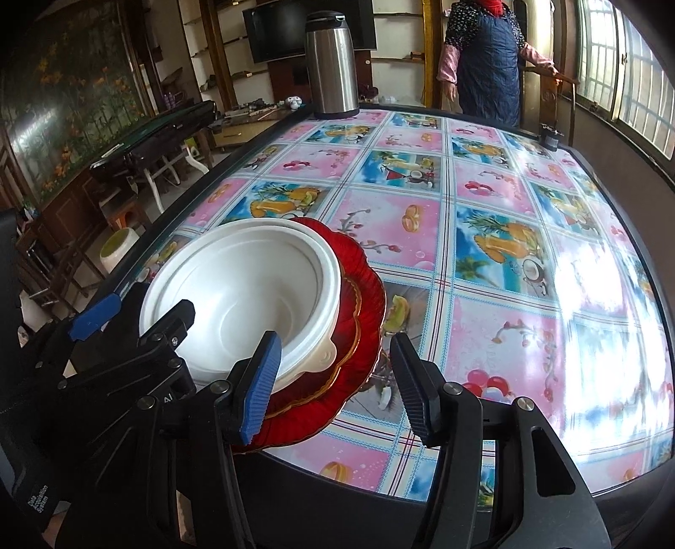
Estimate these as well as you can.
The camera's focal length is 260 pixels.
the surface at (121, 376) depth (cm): 7.8
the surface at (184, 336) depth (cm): 12.9
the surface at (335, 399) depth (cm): 13.5
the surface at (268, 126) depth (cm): 213.4
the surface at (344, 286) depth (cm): 19.8
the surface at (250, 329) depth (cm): 18.9
